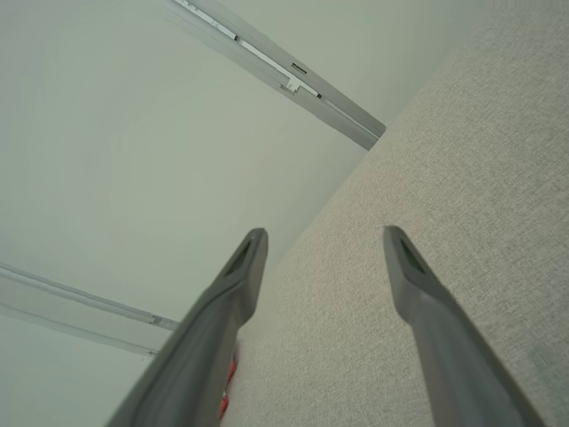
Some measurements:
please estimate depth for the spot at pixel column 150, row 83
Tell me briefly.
I'd estimate 26.5 inches.

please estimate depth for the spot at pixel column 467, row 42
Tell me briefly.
I'd estimate 12.6 inches.

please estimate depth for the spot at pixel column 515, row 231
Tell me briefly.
I'd estimate 6.5 inches.

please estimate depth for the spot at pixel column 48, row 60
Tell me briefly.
I'd estimate 25.6 inches.

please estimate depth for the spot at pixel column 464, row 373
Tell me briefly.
I'd estimate 2.2 inches.

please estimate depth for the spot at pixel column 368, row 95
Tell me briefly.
I'd estimate 25.9 inches.

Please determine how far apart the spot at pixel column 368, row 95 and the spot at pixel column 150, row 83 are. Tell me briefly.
19.2 inches

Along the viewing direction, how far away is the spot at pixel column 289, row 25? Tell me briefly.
It's 23.2 inches away.

